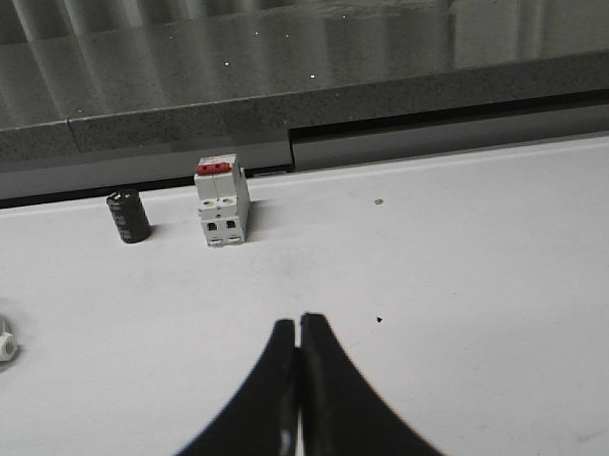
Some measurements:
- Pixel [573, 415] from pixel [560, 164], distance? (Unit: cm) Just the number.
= 30
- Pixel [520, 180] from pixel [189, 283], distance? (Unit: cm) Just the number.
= 32
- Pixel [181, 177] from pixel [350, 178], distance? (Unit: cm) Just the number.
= 19
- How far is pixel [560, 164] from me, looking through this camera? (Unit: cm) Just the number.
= 51
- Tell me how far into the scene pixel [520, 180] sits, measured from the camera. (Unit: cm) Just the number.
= 49
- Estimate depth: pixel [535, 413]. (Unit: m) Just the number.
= 0.28
